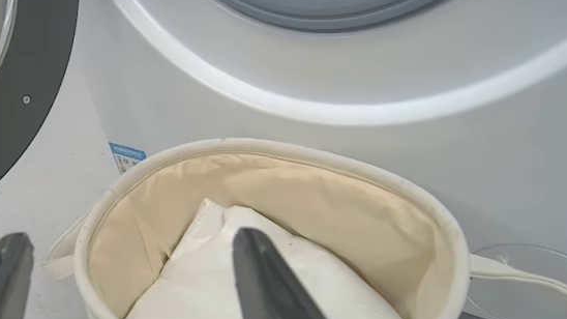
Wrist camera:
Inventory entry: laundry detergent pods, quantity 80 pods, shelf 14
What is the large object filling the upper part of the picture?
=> It is a front-loading washing machine or dryer.
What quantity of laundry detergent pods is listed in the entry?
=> The entry lists 80 pods.
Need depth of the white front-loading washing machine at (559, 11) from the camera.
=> roughly 37.7 cm
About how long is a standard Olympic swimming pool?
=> 50 metres
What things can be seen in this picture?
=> There is a front-loading laundry machine with a small blue and white sticker, a cream fabric basket with handles, something white inside the basket, and dark gripper fingers.
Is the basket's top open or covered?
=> The top of the basket is open.
